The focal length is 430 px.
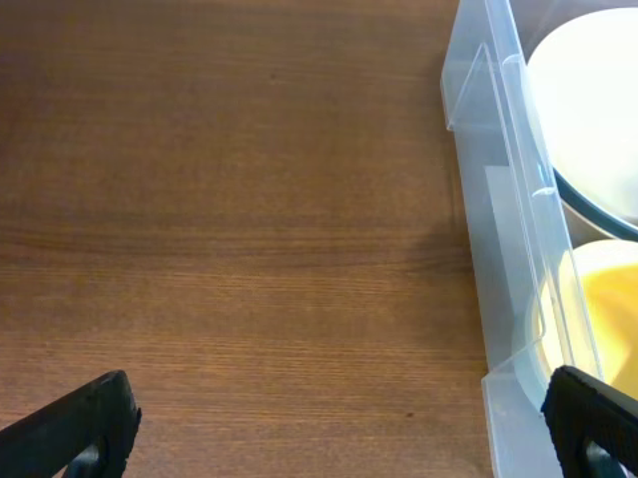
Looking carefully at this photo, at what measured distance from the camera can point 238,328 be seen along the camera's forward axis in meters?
0.289

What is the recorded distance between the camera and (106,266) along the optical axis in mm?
306

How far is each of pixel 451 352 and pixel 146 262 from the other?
0.716 ft

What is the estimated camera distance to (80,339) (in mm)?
284

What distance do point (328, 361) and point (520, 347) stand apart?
11.8 cm

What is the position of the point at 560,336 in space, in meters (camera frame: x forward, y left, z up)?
(0.166, -0.096, -0.039)

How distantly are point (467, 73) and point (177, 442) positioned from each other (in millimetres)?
314

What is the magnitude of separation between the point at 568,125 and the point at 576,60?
0.164 feet

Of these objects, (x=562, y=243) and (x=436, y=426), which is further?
(x=436, y=426)

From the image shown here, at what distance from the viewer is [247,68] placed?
390mm

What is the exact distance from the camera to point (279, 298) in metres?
0.299

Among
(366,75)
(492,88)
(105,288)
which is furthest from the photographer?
(366,75)

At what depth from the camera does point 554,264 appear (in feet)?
0.572

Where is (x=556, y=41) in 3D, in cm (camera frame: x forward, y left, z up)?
(31.2, -17.9, 14.9)

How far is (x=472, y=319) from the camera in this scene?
11.61 inches

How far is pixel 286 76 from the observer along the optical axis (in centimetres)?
38.7

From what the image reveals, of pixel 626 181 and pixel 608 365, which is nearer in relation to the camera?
pixel 608 365

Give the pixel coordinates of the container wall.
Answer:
(503, 227)
